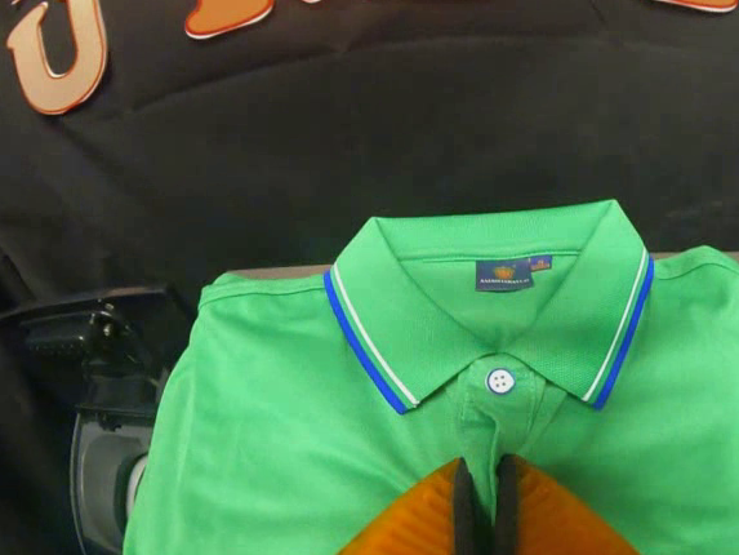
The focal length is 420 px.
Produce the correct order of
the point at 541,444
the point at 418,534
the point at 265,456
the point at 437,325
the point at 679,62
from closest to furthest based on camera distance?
the point at 418,534, the point at 541,444, the point at 265,456, the point at 437,325, the point at 679,62

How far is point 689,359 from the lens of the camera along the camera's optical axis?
0.463 ft

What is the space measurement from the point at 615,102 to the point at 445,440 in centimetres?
50.2

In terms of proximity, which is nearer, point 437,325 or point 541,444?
point 541,444

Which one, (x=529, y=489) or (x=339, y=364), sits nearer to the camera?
(x=529, y=489)

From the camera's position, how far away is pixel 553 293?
0.196 metres

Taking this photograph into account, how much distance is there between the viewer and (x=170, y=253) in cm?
73.5

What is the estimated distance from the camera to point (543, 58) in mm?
402

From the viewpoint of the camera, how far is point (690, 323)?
0.153 metres

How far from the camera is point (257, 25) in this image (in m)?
0.413

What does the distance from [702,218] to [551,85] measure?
35.9 cm

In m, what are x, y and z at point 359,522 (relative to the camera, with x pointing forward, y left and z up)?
(0.133, 0.010, -0.102)

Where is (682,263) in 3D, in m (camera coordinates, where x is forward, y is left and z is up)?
(0.184, -0.168, 0.012)

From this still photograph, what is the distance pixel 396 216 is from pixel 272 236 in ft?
0.678

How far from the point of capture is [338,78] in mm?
464

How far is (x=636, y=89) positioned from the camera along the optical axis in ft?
1.310

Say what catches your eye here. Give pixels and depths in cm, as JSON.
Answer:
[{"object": "green polo shirt", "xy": [268, 443], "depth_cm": 16.8}]

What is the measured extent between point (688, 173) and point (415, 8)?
0.454 m
